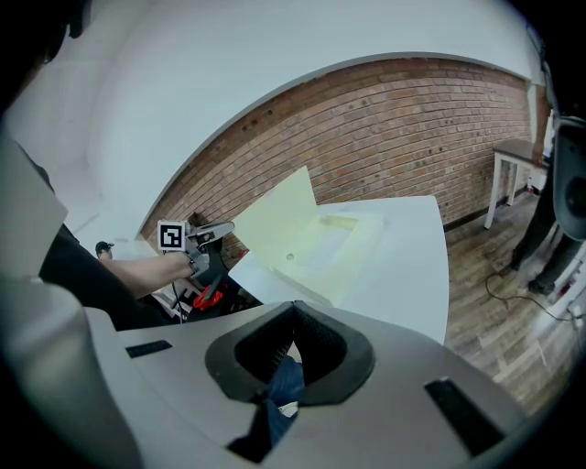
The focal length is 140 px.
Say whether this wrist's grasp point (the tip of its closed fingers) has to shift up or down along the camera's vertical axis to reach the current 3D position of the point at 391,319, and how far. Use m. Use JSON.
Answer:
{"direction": "down", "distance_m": 0.117}

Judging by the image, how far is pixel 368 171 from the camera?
816mm

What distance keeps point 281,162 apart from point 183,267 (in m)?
0.83

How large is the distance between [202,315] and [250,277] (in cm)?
87.6

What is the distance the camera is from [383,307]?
250mm

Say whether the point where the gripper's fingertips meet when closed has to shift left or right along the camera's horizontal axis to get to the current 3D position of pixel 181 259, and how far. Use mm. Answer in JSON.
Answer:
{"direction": "left", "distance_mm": 262}

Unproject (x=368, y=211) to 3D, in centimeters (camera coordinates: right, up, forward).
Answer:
(31.5, 10.0, 54.2)

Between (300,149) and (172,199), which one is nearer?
(300,149)

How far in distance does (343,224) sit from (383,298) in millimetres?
324

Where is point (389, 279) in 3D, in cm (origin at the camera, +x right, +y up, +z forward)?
(23.2, -10.9, 29.0)

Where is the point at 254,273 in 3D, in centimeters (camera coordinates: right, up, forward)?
(-17.2, -16.7, 57.6)

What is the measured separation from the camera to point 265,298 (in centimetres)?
43.6

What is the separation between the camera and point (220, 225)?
34.0cm

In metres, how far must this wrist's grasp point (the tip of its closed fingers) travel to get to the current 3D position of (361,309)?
0.26

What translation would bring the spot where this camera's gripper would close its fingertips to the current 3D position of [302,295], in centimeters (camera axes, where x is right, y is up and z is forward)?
(3.2, -12.2, 27.7)

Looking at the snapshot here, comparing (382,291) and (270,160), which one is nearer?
(382,291)

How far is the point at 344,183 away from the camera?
88.8cm

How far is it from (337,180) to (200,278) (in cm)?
151.3

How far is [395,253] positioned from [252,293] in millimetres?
489

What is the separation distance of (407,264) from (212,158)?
4.086 ft

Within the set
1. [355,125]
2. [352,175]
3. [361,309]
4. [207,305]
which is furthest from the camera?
[207,305]

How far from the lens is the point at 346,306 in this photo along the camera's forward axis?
29.5 cm

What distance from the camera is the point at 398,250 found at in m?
0.34

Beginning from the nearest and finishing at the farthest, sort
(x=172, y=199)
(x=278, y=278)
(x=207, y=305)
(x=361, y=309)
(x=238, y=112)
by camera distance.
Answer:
(x=361, y=309) → (x=278, y=278) → (x=238, y=112) → (x=207, y=305) → (x=172, y=199)

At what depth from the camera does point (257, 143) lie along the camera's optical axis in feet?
2.63

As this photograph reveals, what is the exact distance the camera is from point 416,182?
789 millimetres
